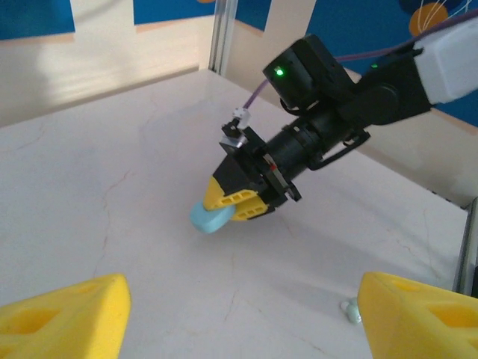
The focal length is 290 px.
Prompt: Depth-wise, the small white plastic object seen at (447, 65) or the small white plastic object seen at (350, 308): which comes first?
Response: The small white plastic object seen at (447, 65).

